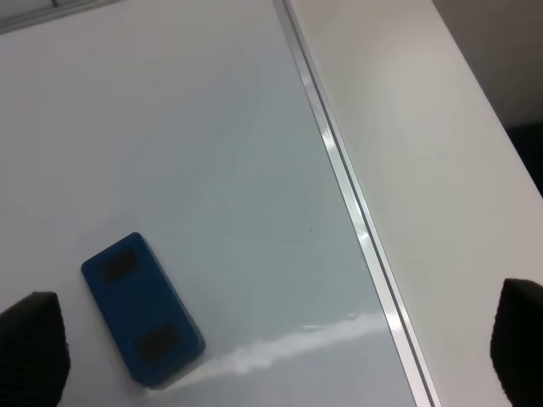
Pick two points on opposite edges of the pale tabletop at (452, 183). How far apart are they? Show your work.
True size ≈ 13.8 cm
Edge pixels: (371, 214), (520, 159)
Apparent size = sqrt((520 - 371)^2 + (214 - 159)^2) = 159 px
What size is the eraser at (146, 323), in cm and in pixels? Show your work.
True size ≈ 11.7 cm
Edge pixels: (104, 250), (178, 376)
Apparent size = sqrt((178 - 104)^2 + (376 - 250)^2) = 146 px
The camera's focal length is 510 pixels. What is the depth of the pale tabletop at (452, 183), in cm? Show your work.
Distance from the camera = focal length * true size / apparent size = 510 * 13.8 / 159 = 44.3 cm
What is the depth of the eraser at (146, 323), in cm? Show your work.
Distance from the camera = focal length * true size / apparent size = 510 * 11.7 / 146 = 40.9 cm
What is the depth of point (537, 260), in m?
0.402
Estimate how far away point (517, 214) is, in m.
0.421
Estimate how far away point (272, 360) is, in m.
0.391
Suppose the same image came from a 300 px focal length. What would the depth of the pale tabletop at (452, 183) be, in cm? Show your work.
Distance from the camera = focal length * true size / apparent size = 300 * 13.8 / 159 = 26.0 cm
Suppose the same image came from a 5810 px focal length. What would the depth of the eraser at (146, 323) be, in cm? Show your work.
Distance from the camera = focal length * true size / apparent size = 5810 * 11.7 / 146 = 465.6 cm
